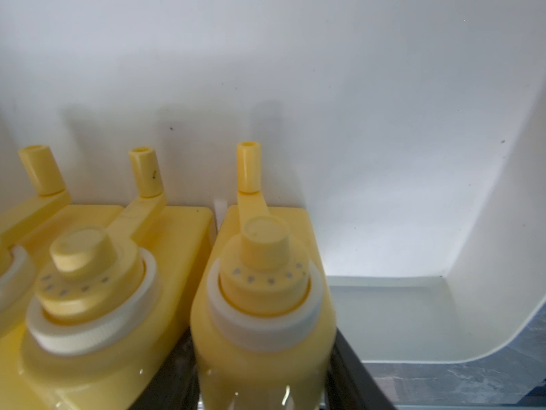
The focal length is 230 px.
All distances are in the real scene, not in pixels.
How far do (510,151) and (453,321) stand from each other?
10.0 centimetres

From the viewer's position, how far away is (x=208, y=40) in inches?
3.66

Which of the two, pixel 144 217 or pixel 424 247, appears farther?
pixel 424 247

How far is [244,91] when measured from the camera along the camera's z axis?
0.103 meters

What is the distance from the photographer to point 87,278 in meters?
0.062

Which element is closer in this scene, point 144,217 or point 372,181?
point 144,217

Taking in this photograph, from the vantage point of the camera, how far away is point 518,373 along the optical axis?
0.238 metres

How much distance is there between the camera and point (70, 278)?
0.201ft

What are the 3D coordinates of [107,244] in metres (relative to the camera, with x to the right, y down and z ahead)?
(-0.049, 0.011, 0.066)

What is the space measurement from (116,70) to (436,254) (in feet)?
0.667

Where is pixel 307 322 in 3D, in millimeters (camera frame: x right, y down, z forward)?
(9, 29, 63)

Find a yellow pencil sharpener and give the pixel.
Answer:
[260,302]

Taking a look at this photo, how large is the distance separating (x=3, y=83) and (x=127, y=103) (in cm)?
5.5

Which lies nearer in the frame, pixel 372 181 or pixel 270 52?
pixel 270 52

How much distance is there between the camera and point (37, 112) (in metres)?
0.103

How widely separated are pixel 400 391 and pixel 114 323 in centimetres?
30.0

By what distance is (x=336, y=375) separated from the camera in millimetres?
69

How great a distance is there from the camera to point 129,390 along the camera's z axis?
6.6cm
